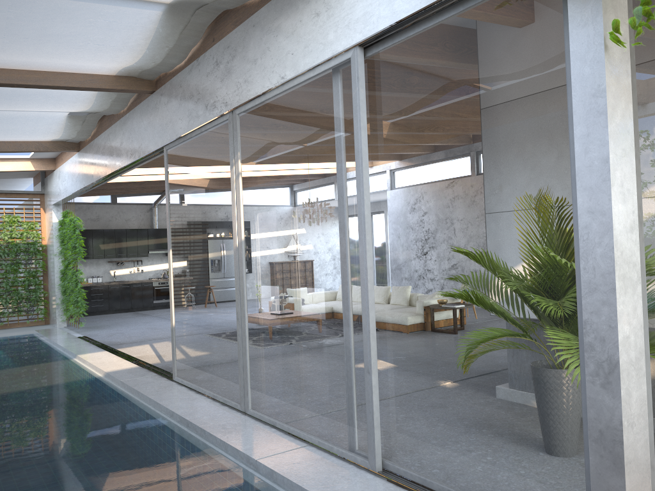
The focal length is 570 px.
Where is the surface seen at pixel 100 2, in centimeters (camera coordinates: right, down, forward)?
(-191, -205, 477)

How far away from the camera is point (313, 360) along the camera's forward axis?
13.6 ft

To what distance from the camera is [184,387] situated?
622 cm

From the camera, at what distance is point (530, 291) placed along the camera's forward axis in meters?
2.74

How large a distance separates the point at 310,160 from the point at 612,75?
221 centimetres

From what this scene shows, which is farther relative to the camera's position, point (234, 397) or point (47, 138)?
point (47, 138)

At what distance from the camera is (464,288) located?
3080 millimetres

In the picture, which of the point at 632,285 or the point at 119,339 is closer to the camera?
the point at 632,285

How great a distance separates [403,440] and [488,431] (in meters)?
0.70

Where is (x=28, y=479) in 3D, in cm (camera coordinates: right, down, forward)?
(-206, 162, 391)

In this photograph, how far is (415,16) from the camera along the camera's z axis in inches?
126

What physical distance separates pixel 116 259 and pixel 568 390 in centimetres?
1506

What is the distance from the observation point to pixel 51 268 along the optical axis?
12946mm

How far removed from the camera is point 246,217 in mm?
4970

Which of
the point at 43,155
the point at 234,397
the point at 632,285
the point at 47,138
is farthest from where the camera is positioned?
the point at 43,155

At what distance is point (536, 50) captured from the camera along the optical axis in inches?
105

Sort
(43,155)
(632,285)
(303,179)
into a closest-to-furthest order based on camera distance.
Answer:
1. (632,285)
2. (303,179)
3. (43,155)

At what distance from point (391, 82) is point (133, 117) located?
505 centimetres

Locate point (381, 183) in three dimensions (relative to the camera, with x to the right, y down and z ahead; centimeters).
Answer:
(34, -39, 361)

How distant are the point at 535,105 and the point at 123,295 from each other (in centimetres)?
1443

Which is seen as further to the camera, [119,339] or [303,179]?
[119,339]

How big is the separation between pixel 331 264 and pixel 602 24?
2221mm

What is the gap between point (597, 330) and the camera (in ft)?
7.78
